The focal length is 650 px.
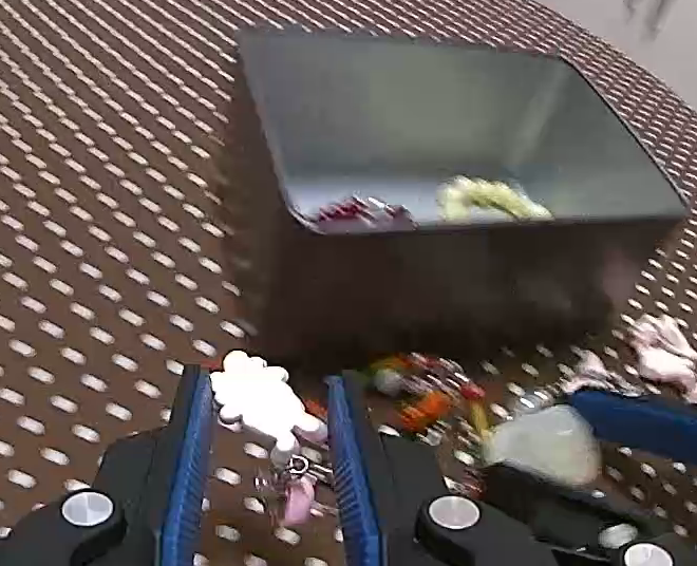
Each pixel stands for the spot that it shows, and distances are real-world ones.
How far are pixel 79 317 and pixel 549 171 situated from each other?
0.650 ft

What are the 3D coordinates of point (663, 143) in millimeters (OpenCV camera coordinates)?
(201, -83, 369)

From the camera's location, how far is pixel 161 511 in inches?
3.13

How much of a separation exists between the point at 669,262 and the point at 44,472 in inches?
10.96

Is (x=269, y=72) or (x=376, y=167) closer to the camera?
(x=269, y=72)

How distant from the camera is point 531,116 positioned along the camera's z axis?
26.9 centimetres

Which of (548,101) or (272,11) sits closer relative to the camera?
(548,101)

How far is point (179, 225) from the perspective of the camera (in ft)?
0.747

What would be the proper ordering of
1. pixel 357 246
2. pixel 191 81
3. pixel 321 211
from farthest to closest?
pixel 191 81 → pixel 321 211 → pixel 357 246

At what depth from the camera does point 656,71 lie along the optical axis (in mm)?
1029

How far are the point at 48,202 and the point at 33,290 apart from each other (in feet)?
0.138

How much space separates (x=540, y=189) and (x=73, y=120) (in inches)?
8.04

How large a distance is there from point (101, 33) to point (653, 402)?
29.5 cm

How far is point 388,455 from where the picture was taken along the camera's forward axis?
0.321ft

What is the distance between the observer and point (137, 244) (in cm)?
21.7

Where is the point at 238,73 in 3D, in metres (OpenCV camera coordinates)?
(-0.034, -0.065, 0.193)

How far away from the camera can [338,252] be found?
0.525 feet

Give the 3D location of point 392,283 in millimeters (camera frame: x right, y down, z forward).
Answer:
(12, 0, 177)

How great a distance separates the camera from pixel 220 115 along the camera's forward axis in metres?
0.274

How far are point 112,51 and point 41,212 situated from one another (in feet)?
0.376

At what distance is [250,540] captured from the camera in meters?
0.164

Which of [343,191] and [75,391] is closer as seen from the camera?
[75,391]

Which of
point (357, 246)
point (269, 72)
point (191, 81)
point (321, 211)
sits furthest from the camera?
point (191, 81)
